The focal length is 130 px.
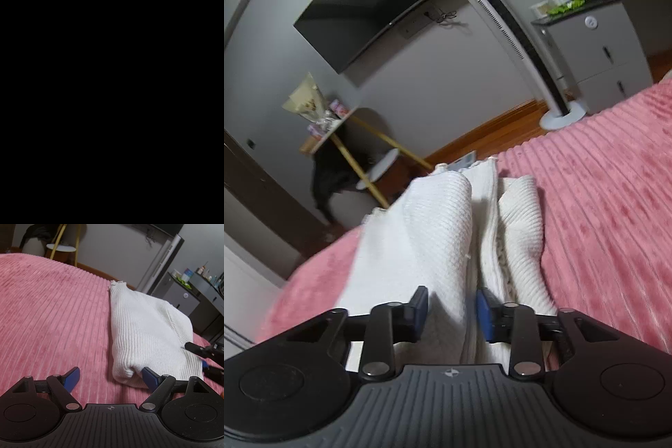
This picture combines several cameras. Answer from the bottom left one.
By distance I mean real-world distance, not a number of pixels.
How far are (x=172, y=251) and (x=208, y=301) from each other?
38.85 inches

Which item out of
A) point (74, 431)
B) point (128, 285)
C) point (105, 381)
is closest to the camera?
point (74, 431)

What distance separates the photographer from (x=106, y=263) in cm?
156.5

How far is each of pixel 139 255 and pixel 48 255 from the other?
1.178 metres

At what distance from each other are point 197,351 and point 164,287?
1299 mm

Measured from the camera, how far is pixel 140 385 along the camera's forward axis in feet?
0.595

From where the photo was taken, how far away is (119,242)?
4.385 ft

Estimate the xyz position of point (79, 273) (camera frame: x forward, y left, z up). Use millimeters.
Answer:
(379, 105, 207)

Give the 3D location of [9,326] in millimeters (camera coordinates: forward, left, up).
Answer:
(171, 176, 17)

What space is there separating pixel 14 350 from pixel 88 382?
0.123 metres

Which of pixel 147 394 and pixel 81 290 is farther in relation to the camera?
pixel 81 290

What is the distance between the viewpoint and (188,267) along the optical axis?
1268mm

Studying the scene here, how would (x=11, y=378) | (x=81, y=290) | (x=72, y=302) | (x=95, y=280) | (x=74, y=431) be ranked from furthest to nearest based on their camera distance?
(x=95, y=280) → (x=81, y=290) → (x=72, y=302) → (x=11, y=378) → (x=74, y=431)

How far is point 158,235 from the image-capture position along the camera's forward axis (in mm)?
1153

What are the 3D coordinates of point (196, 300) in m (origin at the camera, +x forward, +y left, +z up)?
(1.176, -0.940, 0.394)

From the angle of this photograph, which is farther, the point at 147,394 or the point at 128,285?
the point at 128,285

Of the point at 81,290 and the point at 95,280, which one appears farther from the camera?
the point at 95,280

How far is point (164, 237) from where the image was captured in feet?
3.796

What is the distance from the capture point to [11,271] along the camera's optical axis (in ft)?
0.827

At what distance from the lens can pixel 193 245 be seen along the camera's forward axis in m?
1.047

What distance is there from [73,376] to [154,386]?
0.079 metres

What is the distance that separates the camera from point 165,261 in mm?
1148

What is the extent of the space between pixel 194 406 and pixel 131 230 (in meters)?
1.790
